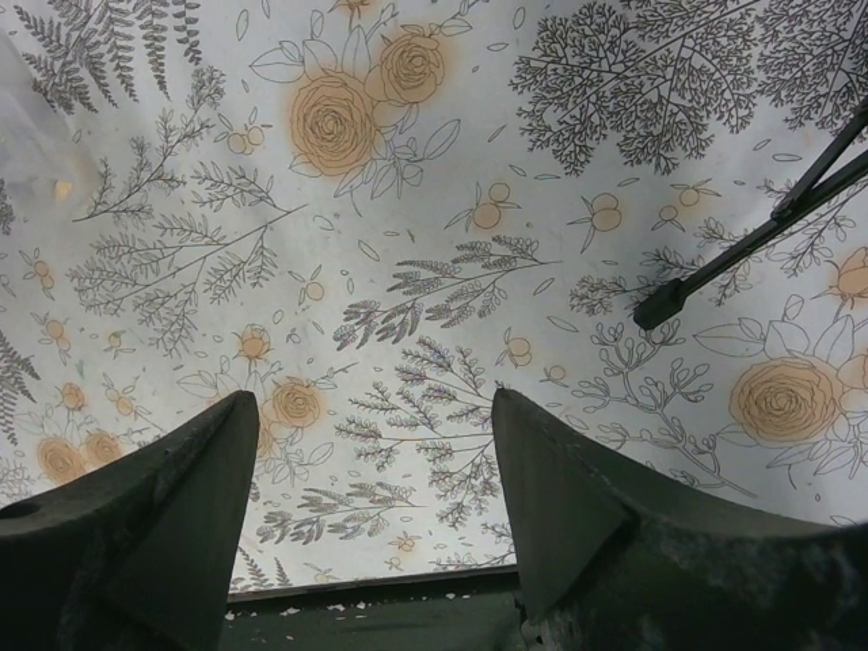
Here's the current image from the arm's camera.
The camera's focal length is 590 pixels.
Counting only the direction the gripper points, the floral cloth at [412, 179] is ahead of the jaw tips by 131 millimetres.
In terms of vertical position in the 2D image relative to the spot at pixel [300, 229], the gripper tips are further down.
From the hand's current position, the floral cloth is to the right.
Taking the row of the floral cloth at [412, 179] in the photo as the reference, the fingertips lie below it.
